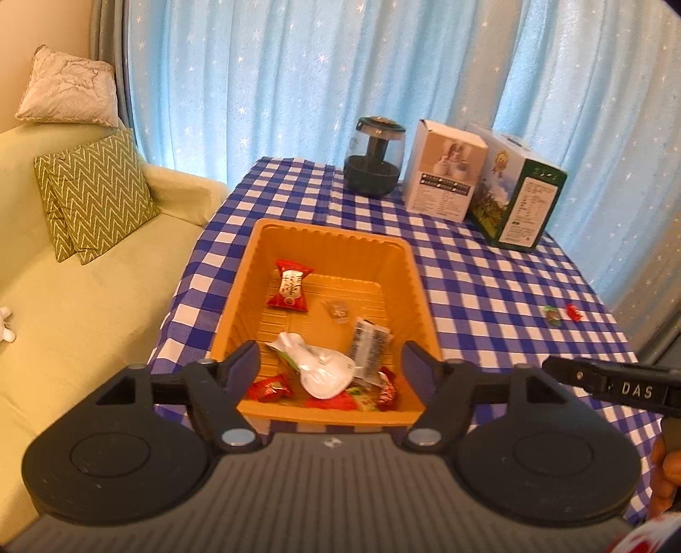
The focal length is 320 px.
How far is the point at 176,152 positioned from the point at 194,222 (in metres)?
0.333

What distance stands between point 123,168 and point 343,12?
883mm

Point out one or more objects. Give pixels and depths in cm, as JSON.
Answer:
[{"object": "orange tray", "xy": [415, 280], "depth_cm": 38.0}]

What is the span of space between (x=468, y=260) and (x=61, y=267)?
1.181m

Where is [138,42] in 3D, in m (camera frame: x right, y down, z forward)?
(-0.748, -0.876, 0.817)

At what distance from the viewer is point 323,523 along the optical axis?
3.8cm

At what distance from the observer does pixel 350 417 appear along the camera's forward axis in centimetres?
23.3

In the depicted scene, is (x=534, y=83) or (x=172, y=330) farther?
(x=534, y=83)

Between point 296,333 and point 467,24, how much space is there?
2.863 feet

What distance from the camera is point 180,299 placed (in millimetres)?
374

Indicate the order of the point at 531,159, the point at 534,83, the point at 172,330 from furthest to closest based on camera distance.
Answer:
1. the point at 534,83
2. the point at 531,159
3. the point at 172,330

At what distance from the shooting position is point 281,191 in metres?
0.639

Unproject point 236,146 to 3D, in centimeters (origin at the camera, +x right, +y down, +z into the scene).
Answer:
(-34.1, -43.2, 103.3)

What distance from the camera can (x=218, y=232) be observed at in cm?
48.8

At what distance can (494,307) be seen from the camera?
0.460 meters

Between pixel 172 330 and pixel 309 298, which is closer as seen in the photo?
pixel 172 330

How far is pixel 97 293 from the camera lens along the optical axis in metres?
0.746

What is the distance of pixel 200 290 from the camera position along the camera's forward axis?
1.265 ft
